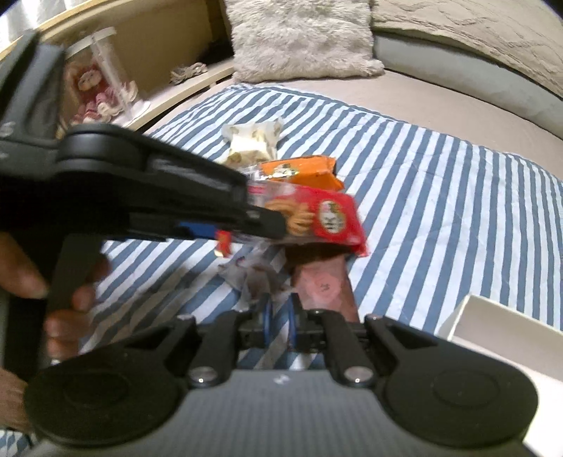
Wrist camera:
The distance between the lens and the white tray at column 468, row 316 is 13.3 centimeters.
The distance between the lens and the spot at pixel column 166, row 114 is 48.6 centimeters.
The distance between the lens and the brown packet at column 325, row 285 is 19.5 centimeters.
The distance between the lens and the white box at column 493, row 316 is 12.2 centimeters.
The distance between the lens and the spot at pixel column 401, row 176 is 26.8 centimeters.
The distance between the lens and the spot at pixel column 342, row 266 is 20.7 centimeters.
